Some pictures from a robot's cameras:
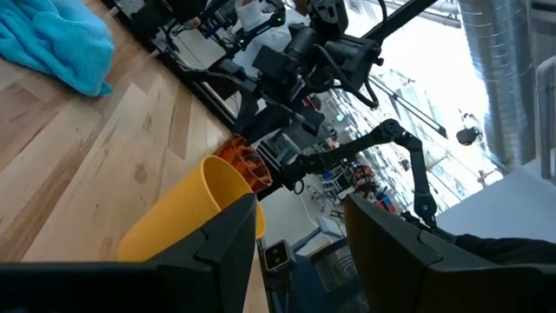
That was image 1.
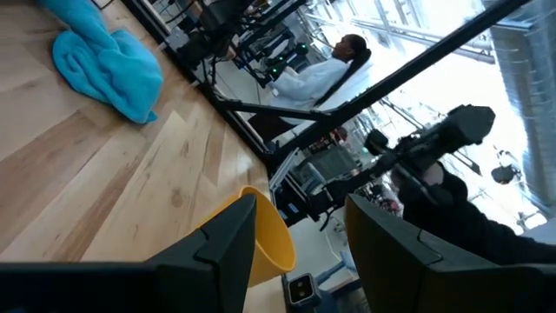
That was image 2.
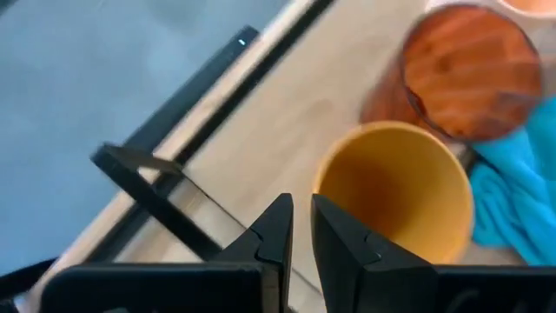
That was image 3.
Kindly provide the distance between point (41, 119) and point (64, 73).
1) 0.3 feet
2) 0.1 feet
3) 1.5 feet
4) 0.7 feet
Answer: 4
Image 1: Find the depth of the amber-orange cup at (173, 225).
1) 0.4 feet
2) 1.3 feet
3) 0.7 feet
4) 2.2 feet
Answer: 3
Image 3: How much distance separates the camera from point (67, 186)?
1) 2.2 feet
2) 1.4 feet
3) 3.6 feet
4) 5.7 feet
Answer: 3
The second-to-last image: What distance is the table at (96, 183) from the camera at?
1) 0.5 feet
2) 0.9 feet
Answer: 2
